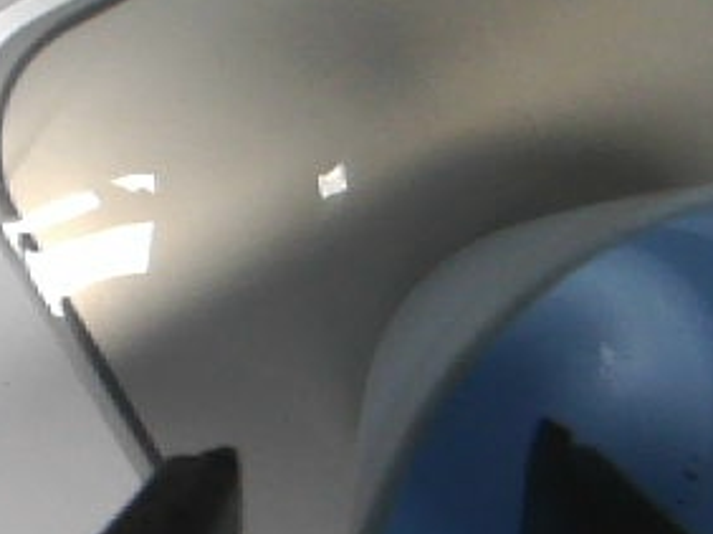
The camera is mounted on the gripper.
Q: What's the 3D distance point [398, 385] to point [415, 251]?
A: 3.1 centimetres
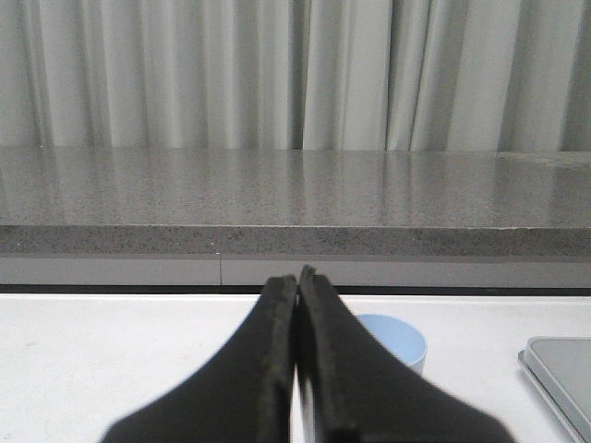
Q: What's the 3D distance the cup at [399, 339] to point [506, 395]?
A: 12.2 centimetres
